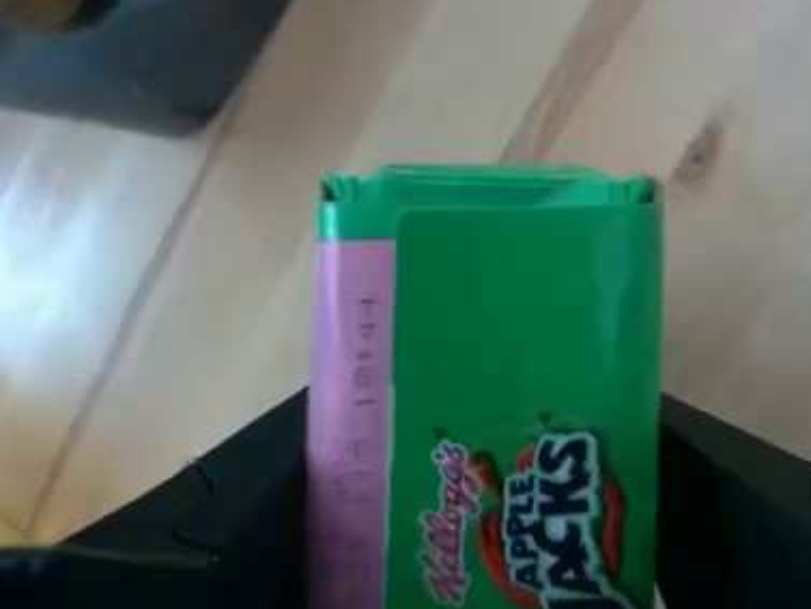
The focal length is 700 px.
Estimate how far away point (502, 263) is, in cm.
7.5
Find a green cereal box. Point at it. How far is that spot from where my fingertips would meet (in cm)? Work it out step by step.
Where the fingertips would meet: at (483, 409), depth ≈ 11.0 cm
Green cereal box: at (487, 326), depth ≈ 7.5 cm
Forward = object depth − fingertip depth = 7.5 − 11.0 = -3.5 cm
Right of the fingertips ≈ -0.3 cm
Down from the fingertips ≈ -1.5 cm
Total distance = √(forward² + right² + down²) = √((-3.5)² + (-0.3)² + (-1.5)²) = 3.8 cm
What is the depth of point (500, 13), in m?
0.204
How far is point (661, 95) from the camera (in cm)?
18.6
